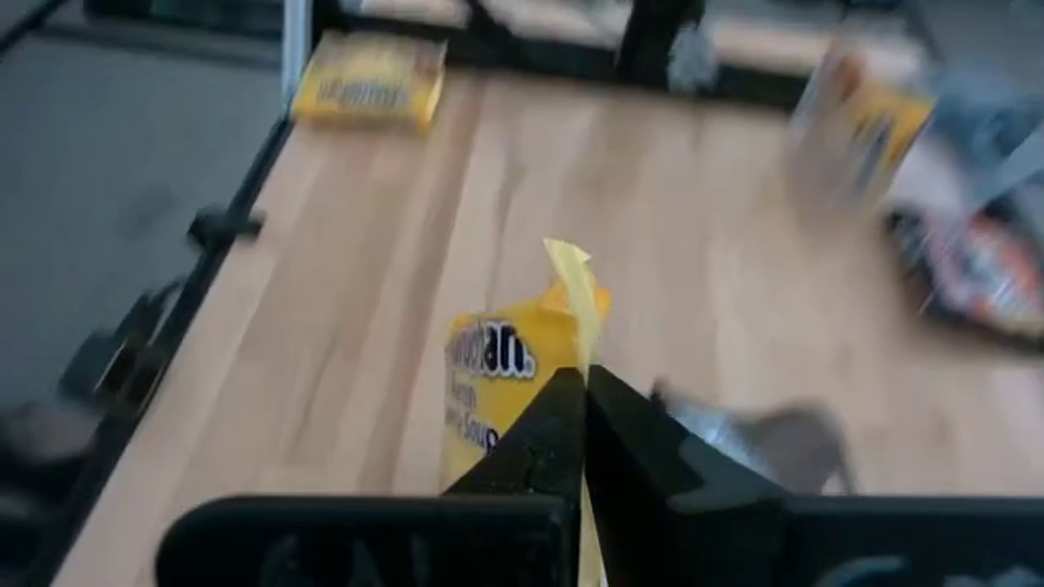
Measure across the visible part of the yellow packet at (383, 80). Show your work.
Actual span ≈ 13.8 cm
Edge pixels: (303, 73), (440, 85)
Span in pixels = sqrt((440 - 303)^2 + (85 - 73)^2) = 138 px
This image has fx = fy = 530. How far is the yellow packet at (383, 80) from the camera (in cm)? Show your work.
Distance from the camera = focal length * actual span / span in pixels = 530 * 13.8 / 138 = 53.0 cm
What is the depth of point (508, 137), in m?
0.548
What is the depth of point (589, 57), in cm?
60.6
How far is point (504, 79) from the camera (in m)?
0.602
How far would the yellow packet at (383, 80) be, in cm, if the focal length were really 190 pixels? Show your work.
Distance from the camera = focal length * actual span / span in pixels = 190 * 13.8 / 138 = 19.0 cm
